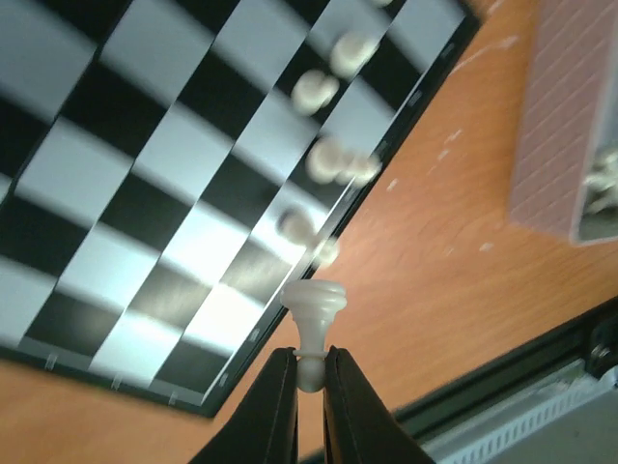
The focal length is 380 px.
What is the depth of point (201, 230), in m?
0.183
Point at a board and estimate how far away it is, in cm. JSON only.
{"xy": [155, 140], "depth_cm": 16.4}
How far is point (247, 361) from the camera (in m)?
0.216
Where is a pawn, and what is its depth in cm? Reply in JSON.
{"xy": [352, 50], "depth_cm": 17.8}
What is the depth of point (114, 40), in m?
0.147
